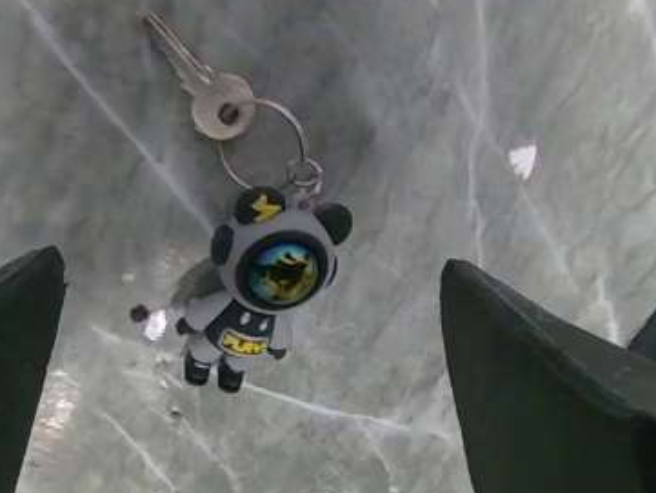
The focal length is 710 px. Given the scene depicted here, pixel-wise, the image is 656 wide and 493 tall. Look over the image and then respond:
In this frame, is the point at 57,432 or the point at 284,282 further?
the point at 57,432

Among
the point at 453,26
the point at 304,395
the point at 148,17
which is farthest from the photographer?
the point at 304,395

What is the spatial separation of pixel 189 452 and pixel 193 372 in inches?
1.24

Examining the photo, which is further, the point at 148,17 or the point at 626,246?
the point at 626,246

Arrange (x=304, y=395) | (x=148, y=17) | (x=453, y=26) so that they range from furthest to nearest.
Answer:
(x=304, y=395) > (x=453, y=26) > (x=148, y=17)

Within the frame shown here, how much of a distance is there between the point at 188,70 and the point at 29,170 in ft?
0.141

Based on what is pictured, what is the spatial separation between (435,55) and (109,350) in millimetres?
111

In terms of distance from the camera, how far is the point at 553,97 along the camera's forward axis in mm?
190

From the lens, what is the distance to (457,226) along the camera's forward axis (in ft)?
0.647

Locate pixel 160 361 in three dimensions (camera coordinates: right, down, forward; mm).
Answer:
(-44, 30, 186)

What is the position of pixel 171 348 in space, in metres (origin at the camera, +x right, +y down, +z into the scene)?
(-0.041, 0.026, 0.186)

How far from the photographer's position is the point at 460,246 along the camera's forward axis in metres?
0.200

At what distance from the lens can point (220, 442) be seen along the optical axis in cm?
20.2

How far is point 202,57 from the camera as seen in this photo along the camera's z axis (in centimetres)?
15.9

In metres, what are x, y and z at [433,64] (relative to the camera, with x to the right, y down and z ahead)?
(0.026, -0.045, 0.177)

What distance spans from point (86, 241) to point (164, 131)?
0.107 feet

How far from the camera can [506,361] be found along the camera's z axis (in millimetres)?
112

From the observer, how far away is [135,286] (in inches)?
6.94

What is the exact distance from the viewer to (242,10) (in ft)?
0.518

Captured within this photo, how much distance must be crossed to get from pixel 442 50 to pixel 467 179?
3.6 cm

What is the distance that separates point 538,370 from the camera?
98 mm

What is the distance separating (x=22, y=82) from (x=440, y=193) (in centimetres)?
10.8
